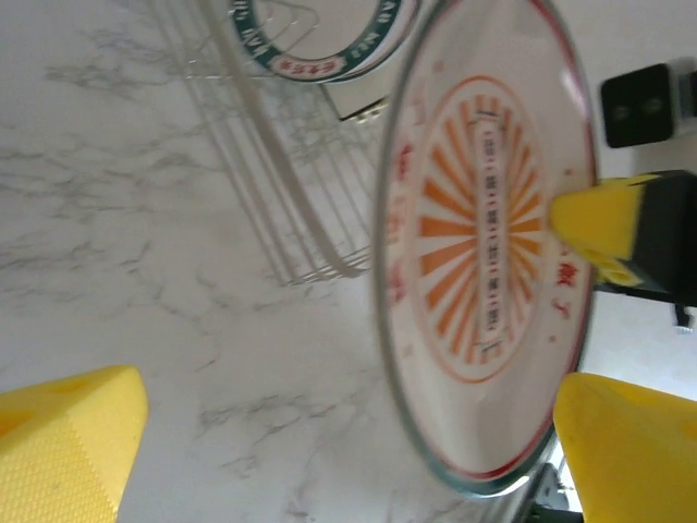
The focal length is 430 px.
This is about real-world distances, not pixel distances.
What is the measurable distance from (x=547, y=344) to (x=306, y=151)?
0.34 m

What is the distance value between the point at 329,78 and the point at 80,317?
0.29 metres

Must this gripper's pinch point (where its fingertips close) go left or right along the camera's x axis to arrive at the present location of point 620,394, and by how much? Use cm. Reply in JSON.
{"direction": "right", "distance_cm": 5.0}

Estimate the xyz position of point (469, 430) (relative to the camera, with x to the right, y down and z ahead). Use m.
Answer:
(0.041, 0.058, 0.143)

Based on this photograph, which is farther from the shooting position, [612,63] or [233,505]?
[612,63]

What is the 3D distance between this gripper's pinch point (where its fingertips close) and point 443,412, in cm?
5.1

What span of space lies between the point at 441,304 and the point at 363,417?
293 millimetres

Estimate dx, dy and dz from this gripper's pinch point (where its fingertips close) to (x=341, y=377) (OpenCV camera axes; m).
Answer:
(-0.006, 0.080, 0.301)

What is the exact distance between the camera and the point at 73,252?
27.9 cm

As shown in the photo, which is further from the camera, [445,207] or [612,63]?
[612,63]

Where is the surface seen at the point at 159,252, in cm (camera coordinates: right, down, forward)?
(-14.0, -0.6, 31.8)

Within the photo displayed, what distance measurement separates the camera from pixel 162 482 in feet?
0.89

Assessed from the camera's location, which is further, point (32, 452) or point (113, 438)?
point (113, 438)

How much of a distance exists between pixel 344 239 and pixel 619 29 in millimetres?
490

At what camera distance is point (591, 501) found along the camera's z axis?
82mm

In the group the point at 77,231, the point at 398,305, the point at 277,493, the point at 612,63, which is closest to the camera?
the point at 398,305

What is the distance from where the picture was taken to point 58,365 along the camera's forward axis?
255 mm

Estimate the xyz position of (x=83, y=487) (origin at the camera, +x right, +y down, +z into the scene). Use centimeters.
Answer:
(-4.7, 4.1, 7.5)

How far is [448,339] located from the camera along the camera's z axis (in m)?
0.14

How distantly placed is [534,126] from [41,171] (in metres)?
0.30

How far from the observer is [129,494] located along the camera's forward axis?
0.26 m

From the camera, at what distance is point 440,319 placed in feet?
0.45

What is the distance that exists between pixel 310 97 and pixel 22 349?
0.38m

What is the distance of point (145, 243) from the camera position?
31.3cm

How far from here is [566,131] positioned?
19.4cm

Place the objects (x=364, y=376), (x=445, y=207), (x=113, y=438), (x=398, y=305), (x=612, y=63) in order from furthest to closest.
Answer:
(x=612, y=63)
(x=364, y=376)
(x=445, y=207)
(x=398, y=305)
(x=113, y=438)

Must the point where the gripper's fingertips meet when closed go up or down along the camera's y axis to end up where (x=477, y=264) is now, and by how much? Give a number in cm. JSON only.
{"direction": "up", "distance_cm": 2.8}
